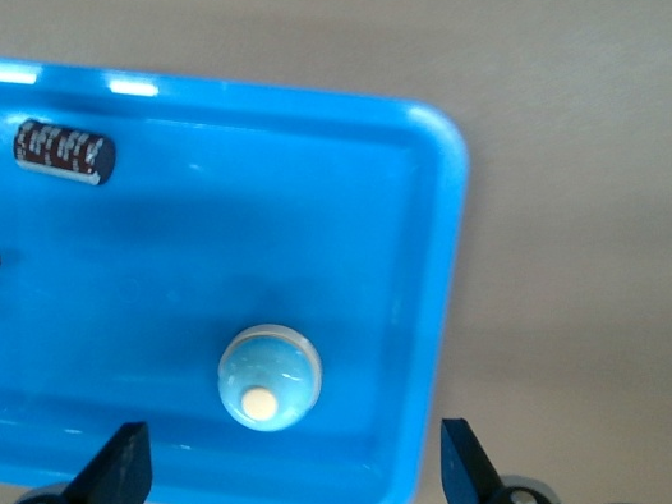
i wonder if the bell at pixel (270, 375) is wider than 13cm No
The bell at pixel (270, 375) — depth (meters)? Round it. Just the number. 0.29
